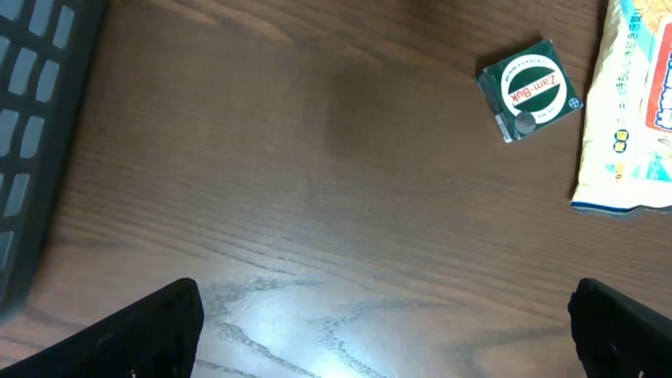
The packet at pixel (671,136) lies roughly 30.7 centimeters from the fingertips.
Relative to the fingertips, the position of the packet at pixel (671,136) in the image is higher.
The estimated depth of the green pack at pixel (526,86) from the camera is 30.4 centimeters.
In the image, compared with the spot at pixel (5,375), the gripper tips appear higher.
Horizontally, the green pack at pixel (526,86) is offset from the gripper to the right.
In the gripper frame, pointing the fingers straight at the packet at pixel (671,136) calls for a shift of 22.4 centimeters to the right and 3.8 centimeters down.
